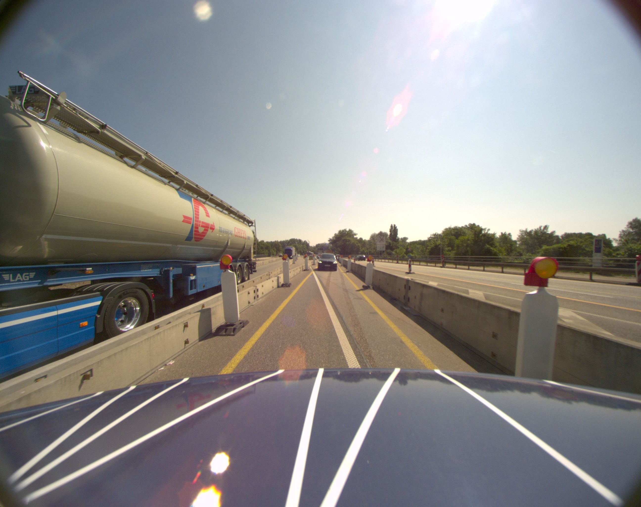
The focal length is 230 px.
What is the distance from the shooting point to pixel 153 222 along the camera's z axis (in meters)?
4.87

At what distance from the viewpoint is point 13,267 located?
293 centimetres

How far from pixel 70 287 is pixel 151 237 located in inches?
61.7

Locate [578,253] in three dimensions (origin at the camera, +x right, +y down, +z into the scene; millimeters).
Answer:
(21284, -211, 18669)

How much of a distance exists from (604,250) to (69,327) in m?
28.2

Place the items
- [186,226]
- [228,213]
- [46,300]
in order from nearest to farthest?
[46,300], [186,226], [228,213]

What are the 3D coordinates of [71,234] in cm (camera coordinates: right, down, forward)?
(-364, -32, 327)

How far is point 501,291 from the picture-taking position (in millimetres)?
10866

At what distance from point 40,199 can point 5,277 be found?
116 cm

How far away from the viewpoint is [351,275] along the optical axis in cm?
1822

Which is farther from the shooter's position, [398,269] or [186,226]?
[398,269]

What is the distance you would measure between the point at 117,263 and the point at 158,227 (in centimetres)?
107

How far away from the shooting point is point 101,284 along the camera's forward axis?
425 centimetres

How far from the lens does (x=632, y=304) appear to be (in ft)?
25.8

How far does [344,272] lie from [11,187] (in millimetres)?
18278

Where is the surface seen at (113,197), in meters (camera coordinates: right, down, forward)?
(-3.61, -1.01, 3.90)

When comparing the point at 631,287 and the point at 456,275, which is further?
the point at 456,275

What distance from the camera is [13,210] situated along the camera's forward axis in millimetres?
2752

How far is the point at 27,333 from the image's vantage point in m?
2.68

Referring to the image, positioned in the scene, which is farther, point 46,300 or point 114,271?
point 114,271

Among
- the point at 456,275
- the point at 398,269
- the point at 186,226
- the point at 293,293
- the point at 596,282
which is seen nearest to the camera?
the point at 186,226

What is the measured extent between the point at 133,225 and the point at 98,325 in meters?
1.85

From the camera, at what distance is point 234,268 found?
10.5 metres
